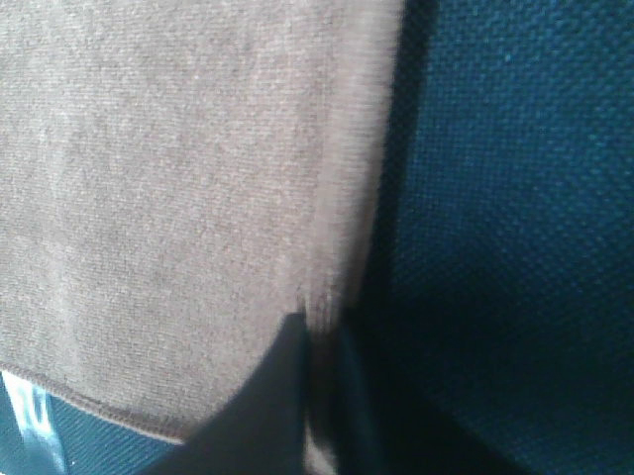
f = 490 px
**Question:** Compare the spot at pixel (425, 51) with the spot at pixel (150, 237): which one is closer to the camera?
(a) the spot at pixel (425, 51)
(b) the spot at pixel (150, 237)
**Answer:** (a) the spot at pixel (425, 51)

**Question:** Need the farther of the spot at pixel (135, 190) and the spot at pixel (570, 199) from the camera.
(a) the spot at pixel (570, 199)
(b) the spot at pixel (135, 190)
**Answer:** (b) the spot at pixel (135, 190)

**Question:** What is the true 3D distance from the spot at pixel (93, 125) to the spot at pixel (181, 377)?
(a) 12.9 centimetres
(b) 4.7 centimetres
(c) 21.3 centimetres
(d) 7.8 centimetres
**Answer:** (d) 7.8 centimetres

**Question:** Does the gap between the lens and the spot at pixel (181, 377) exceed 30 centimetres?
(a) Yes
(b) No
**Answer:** (b) No

